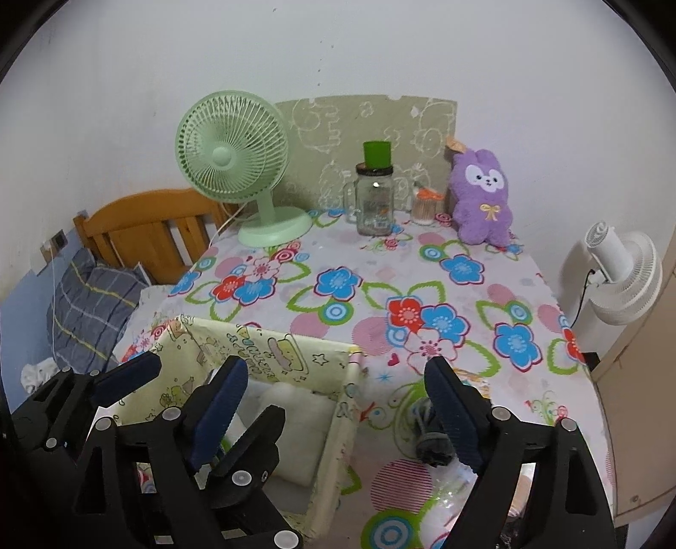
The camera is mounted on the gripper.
Prompt: What is the true 3D distance from the spot at [432, 451] to the spot at [410, 419]?
Options: 6 cm | 10 cm
Response: 6 cm

Prompt: How far away from the viewer does the spot at [410, 419] sit?
Options: 15 cm | 23 cm | 9 cm | 6 cm
Response: 23 cm

Prompt: The spot at [256, 168] and the spot at [462, 495]: distance?
Options: 102 cm | 51 cm | 204 cm | 26 cm
Response: 51 cm

Prompt: How far is the spot at [168, 115] from where the picture was taken?
Options: 91 cm | 52 cm | 17 cm | 30 cm
Response: 52 cm

